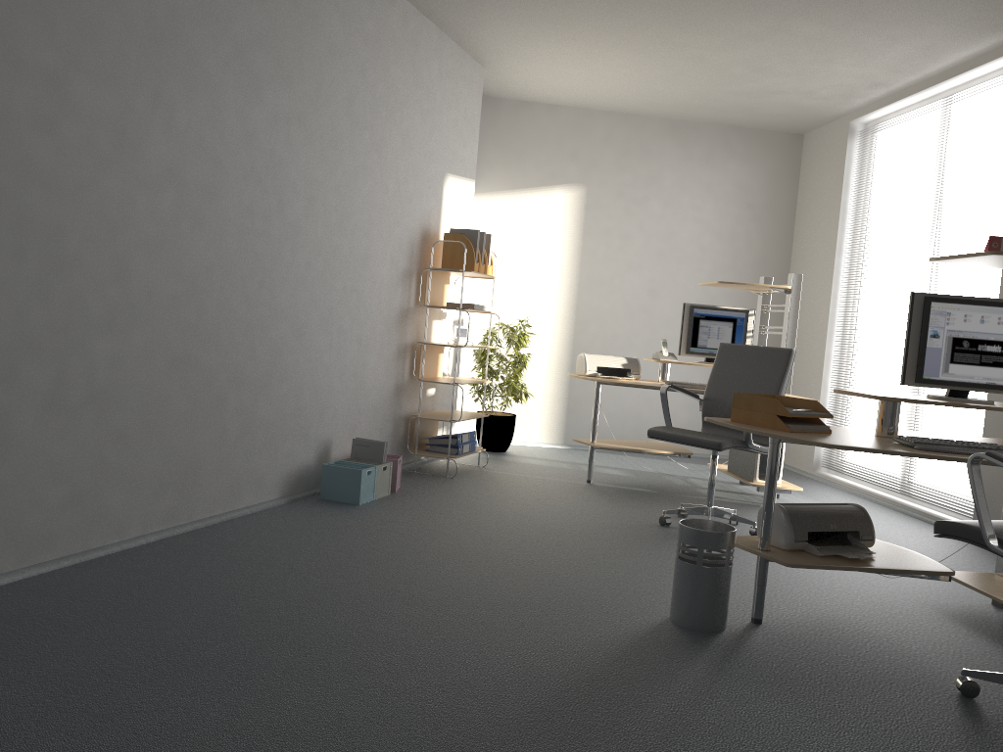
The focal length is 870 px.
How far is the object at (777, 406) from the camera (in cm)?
339.2
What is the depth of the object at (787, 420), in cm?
339.5
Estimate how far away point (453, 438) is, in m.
6.033
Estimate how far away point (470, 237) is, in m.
5.958
